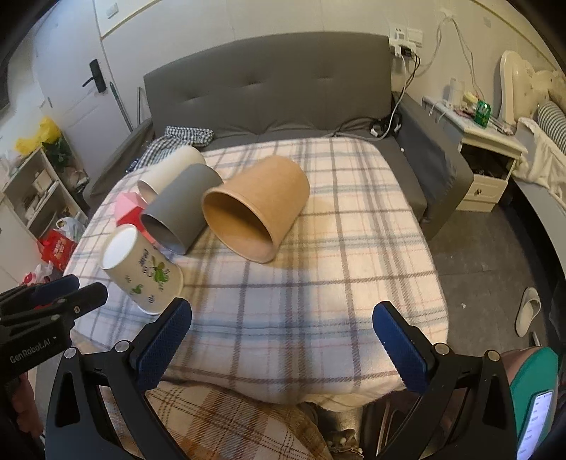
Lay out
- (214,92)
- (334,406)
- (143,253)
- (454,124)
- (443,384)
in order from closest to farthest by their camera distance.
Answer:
1. (443,384)
2. (143,253)
3. (334,406)
4. (454,124)
5. (214,92)

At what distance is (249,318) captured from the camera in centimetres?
18.8

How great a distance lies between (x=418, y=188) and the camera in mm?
573

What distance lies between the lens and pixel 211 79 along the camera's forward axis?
0.728m

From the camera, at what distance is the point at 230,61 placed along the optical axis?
0.668 meters

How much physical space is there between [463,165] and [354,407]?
60.4 centimetres

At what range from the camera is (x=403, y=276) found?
7.60 inches

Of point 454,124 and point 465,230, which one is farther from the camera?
point 465,230

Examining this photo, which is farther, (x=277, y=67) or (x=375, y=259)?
(x=277, y=67)

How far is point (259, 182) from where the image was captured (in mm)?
186

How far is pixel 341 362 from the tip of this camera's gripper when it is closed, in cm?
8.3

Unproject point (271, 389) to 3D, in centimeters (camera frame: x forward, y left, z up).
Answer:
(14.2, 0.9, -11.9)

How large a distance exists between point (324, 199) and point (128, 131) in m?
1.462

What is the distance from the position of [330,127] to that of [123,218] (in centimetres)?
85.6

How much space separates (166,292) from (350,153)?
34.1 centimetres

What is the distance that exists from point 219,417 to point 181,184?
0.772 ft

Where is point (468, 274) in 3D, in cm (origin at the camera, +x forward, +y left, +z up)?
(65.4, -77.1, -15.4)

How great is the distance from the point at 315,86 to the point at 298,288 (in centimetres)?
84.3

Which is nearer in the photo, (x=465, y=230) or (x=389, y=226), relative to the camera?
(x=389, y=226)

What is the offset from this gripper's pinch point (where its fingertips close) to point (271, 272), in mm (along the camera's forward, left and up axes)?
(88, 12, 2)

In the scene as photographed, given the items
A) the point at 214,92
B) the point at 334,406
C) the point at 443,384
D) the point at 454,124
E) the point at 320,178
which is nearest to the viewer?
the point at 443,384

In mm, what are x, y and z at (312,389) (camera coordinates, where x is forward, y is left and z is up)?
(140, -23, -119)

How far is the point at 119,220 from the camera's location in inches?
8.44

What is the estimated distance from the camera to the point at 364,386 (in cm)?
13.7

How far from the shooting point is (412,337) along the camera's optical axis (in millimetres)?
70

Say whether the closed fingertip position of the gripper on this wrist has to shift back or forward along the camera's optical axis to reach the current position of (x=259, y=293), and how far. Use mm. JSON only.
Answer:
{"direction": "forward", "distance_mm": 74}

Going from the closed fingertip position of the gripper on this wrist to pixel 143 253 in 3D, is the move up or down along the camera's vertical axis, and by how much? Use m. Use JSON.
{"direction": "up", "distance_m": 0.022}
